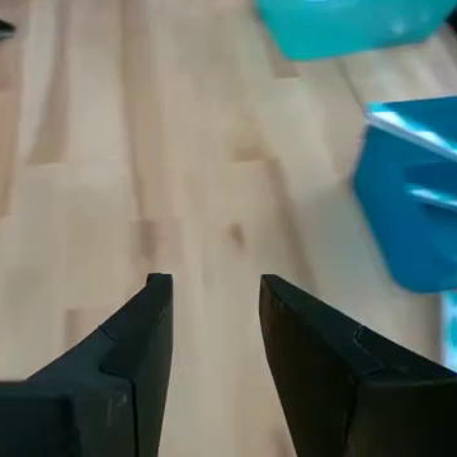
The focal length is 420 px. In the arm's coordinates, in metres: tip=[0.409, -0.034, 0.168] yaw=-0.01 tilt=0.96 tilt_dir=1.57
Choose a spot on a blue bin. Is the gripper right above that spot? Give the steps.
Blue bin: at (320, 27)
Going straight down, the gripper lands at: (208, 413)
Error right in the image ≈ 0.112 m
Error up in the image ≈ 0.319 m
Image right, in the arm's axes = (cos(yaw), sin(yaw)) = (cos(-0.01), sin(-0.01)) = (1.000, -0.010)
Image up, in the arm's axes = (-sin(yaw), cos(yaw)) = (0.010, 1.000)
Move = error right × image right + error up × image up = 0.112 × (1.000, -0.010) + 0.319 × (0.010, 1.000) = (0.115, 0.318) m
Goal = tip + move = (0.409, -0.034) + (0.115, 0.318) = (0.524, 0.284) m
Distance to move = √(0.115² + 0.318²) = 0.338 m
Lined up (within 0.02 m)? 0.338 ≥ 0.02, so no
